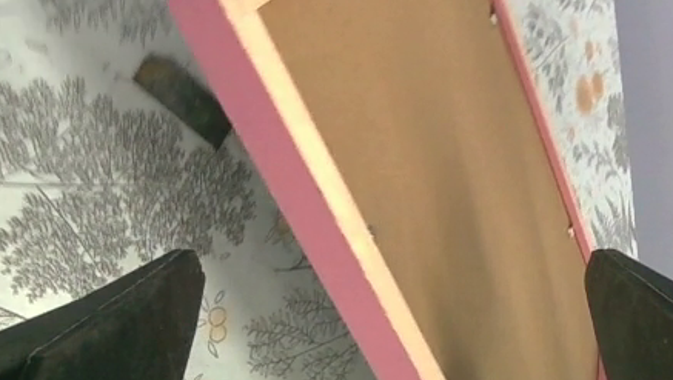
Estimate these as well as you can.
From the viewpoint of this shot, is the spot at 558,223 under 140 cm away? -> yes
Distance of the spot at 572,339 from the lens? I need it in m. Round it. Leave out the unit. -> 0.50
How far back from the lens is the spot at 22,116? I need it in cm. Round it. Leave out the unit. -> 26
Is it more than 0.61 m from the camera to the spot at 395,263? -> no
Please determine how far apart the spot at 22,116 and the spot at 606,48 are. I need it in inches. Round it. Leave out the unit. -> 24
